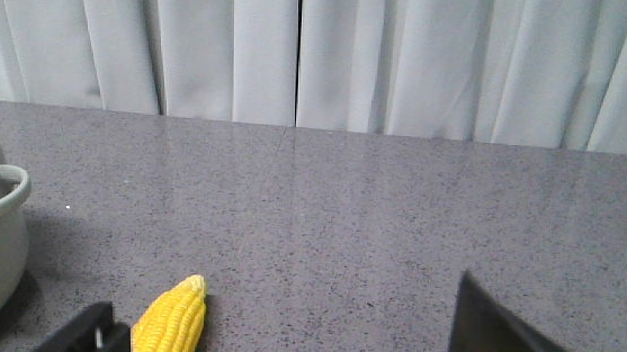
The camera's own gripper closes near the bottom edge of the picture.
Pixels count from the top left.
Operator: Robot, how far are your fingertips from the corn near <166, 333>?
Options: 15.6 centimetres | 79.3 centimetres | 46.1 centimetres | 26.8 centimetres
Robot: 26.8 centimetres
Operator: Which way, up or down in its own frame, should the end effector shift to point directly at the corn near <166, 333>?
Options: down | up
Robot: down
